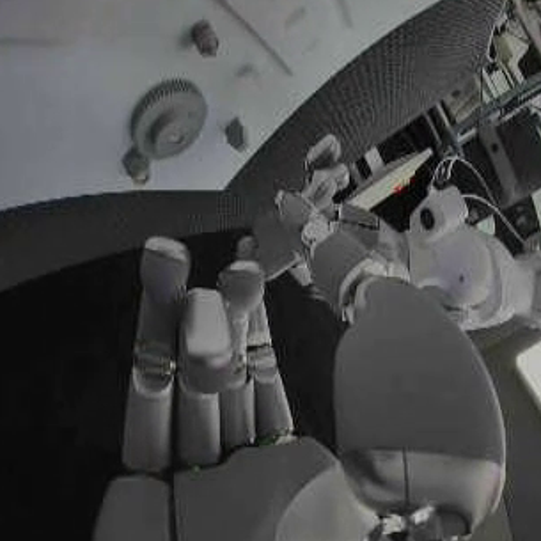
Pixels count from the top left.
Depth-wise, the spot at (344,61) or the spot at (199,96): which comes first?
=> The spot at (199,96)
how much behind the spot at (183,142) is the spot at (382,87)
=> 13.2 cm
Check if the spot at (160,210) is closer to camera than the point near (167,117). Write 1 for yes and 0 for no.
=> 0
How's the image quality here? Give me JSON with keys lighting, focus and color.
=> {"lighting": "uneven, bright pale surface with very dark areas below", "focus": "soft, little fine detail", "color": "mostly grey, muted"}
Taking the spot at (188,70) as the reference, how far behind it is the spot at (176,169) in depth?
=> 9.5 cm
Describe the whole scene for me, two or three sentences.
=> A grey robotic hand with jointed fingers fills the lower part of the view, over a dark area. At the upper left is a pale surface with a round ridged grey part and a few small dark pieces on it. To the right there's more pale robot-like hardware, with cables and a cluttered background behind it.
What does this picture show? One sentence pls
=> A robot hand seen from its wrist, near a pale surface holding a round toothed-looking part and some small dark pieces.
